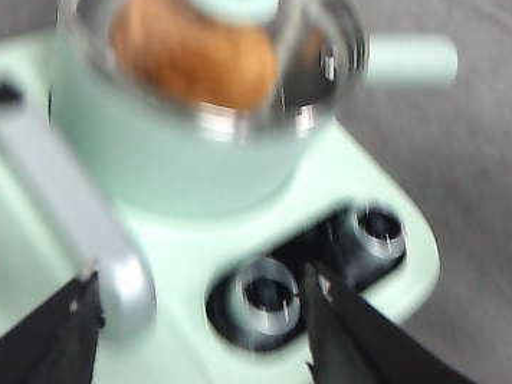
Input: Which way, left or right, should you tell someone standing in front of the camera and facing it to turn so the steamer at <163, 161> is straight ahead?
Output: right
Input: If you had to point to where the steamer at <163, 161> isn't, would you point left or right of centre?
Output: right
